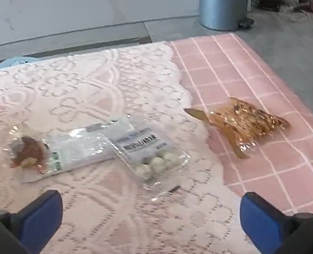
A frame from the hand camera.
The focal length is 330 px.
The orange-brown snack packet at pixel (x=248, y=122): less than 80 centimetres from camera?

yep

